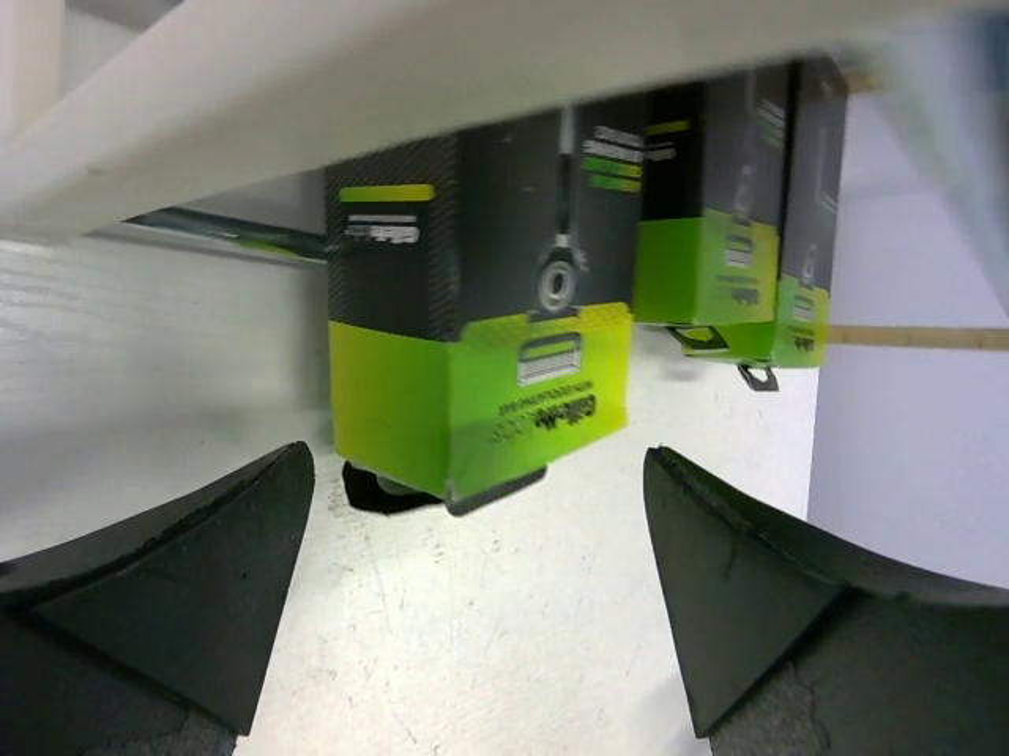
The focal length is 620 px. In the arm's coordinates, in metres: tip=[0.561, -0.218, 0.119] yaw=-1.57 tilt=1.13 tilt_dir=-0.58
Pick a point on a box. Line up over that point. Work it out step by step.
Box: at (473, 364)
Where the gripper would land: (357, 438)
Error right in the image ≈ 0.014 m
Error up in the image ≈ 0.022 m
Image right, in the arm's axes = (cos(yaw), sin(yaw)) = (cos(-1.57), sin(-1.57)) = (0.001, -1.000)
Image up, in the arm's axes = (-sin(yaw), cos(yaw)) = (1.000, 0.001)
Move = error right × image right + error up × image up = 0.014 × (0.001, -1.000) + 0.022 × (1.000, 0.001) = (0.022, -0.014) m
New position = tip + move = (0.561, -0.218) + (0.022, -0.014) = (0.583, -0.232) m
Length of the move = √(0.022² + (-0.014)²) = 0.026 m
Lined up to begin with (within 0.02 m)? 0.026 ≥ 0.02, so no
